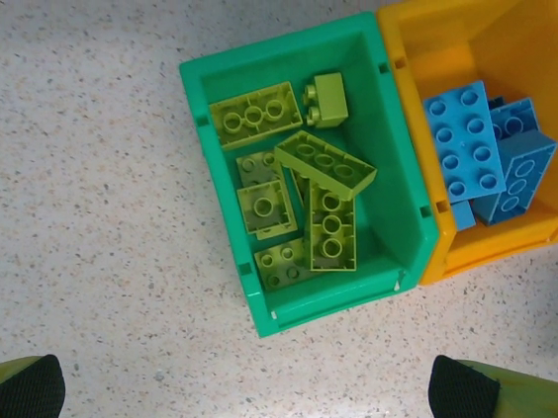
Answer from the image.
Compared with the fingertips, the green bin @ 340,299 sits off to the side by seven centimetres to the right.
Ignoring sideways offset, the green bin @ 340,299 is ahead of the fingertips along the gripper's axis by fifteen centimetres.
